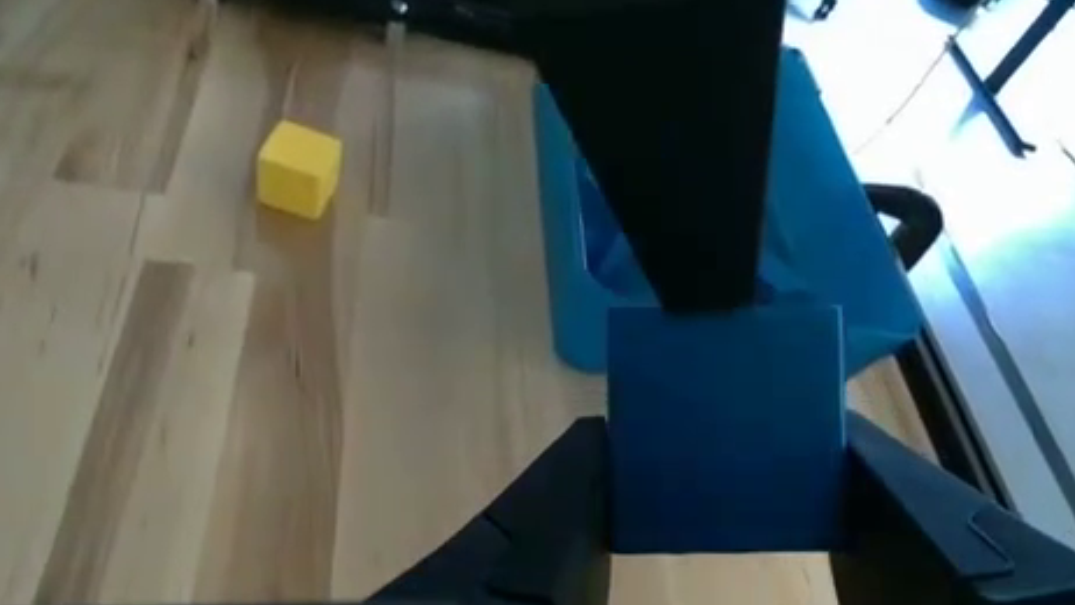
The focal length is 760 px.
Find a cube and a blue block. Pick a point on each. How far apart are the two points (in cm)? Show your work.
Cube: pixel (301, 154), depth ≈ 35.5 cm
Blue block: pixel (729, 464), depth ≈ 9.3 cm
Offset in the image plane ≈ 19.5 cm
Depth offset = 35.5 - 9.3 = 26.2 cm
Distance = √(offset in the image plane² + depth offset²) = √(19.5² + 26.2²) = 32.7 cm
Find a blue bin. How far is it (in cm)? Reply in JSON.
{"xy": [827, 259], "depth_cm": 46.2}
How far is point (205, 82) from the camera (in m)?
0.399
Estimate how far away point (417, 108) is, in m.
0.450
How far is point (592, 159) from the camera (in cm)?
7.9
